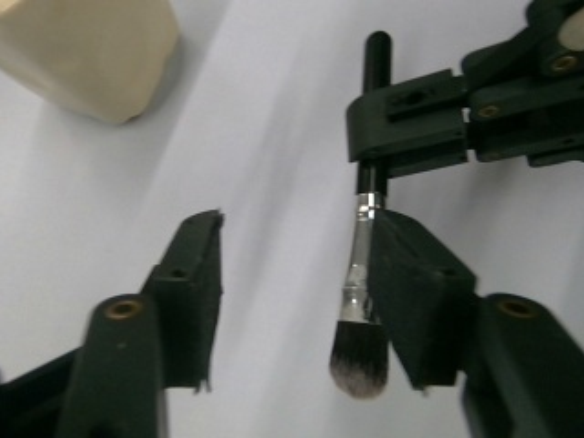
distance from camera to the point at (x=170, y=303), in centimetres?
7.2 centimetres
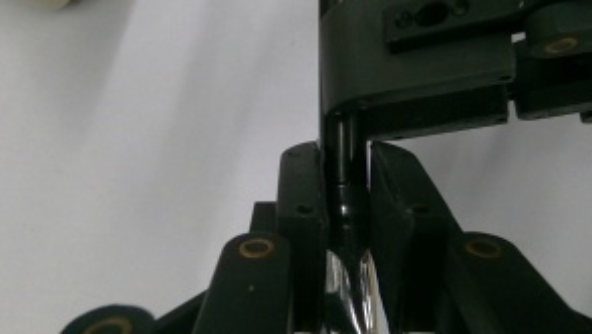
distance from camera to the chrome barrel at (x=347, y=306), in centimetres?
8.6 centimetres
